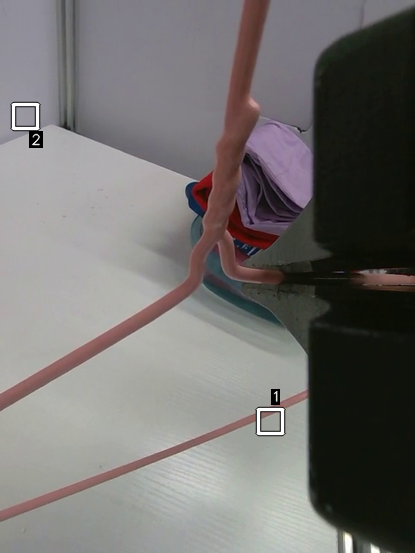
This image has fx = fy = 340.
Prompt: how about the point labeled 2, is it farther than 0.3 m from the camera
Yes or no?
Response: Yes.

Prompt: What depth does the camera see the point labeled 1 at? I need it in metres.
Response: 0.388

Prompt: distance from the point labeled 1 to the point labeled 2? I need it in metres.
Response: 0.755

